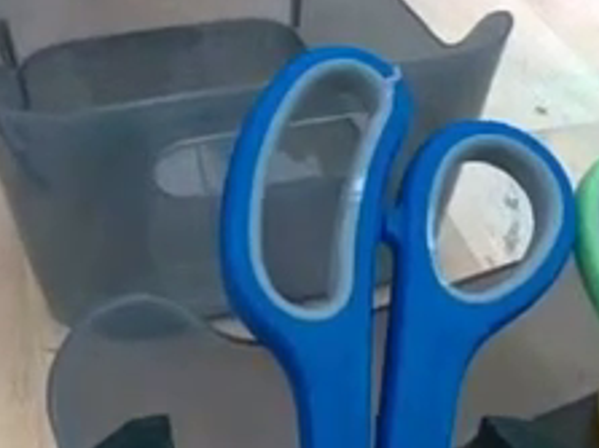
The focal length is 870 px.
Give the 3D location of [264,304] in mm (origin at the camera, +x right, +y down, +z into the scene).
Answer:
(-7, 15, 164)

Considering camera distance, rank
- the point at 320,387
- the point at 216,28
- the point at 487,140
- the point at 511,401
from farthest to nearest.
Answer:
the point at 216,28 > the point at 511,401 > the point at 487,140 > the point at 320,387

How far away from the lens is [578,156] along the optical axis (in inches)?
13.04

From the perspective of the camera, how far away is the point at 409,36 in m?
0.289

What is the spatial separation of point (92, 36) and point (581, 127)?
203mm

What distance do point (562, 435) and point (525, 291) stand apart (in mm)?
71

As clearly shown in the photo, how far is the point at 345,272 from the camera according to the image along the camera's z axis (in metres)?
0.176

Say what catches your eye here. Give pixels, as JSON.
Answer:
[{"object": "blue scissors", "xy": [374, 323]}]

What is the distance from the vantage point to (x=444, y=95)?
220 millimetres

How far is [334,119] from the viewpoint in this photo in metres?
0.210

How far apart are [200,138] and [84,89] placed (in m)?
0.169

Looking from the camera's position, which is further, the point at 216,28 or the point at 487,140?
the point at 216,28

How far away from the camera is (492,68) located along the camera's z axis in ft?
0.758

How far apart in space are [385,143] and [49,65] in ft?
0.730

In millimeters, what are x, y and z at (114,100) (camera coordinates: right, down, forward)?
(-74, -49, 350)

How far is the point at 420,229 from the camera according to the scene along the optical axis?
0.594 feet

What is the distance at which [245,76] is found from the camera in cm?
36.3
